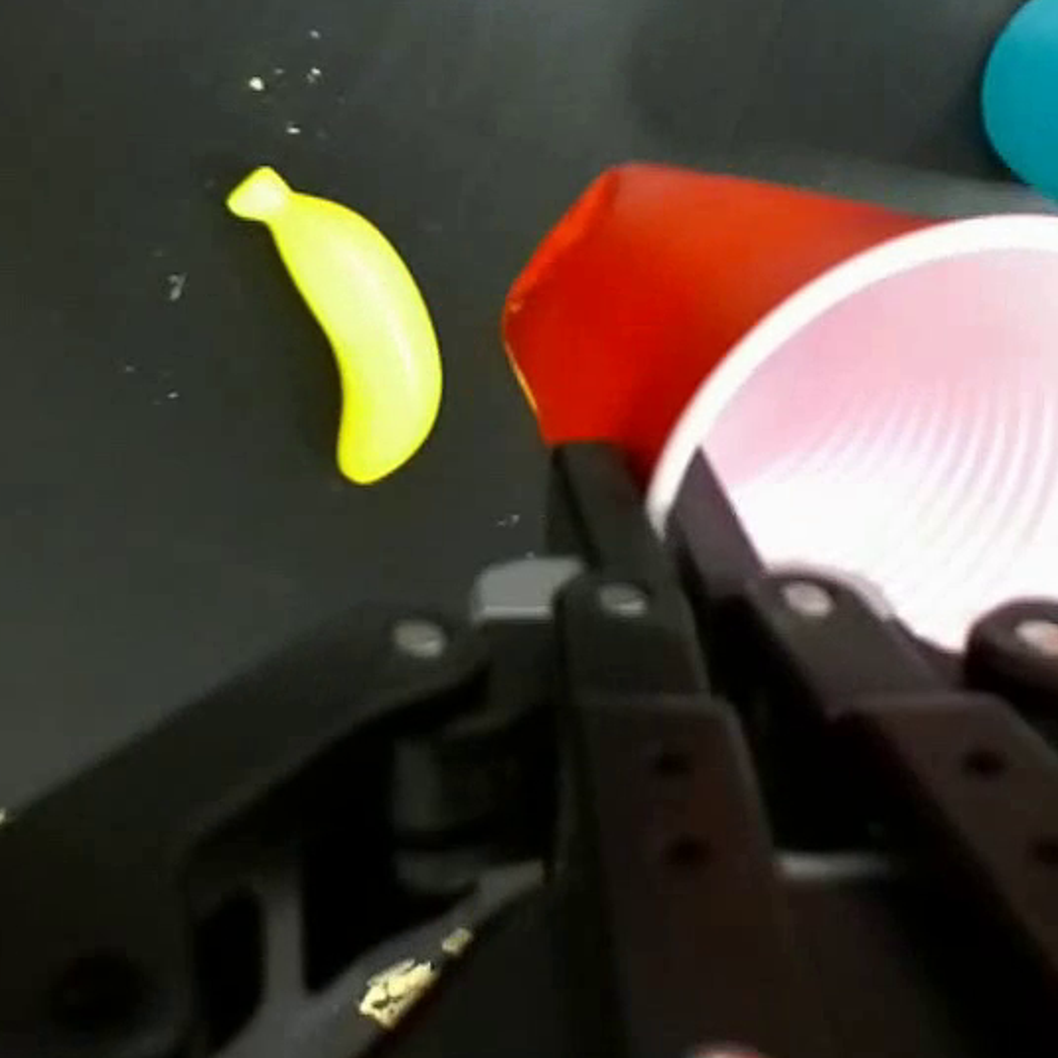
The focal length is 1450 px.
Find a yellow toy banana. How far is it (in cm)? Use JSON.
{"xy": [368, 322], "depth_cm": 40.4}
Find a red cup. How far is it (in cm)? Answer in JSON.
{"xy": [691, 287], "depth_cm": 17.7}
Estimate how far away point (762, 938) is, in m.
0.079
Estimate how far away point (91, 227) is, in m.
0.414
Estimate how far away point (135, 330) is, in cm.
42.5
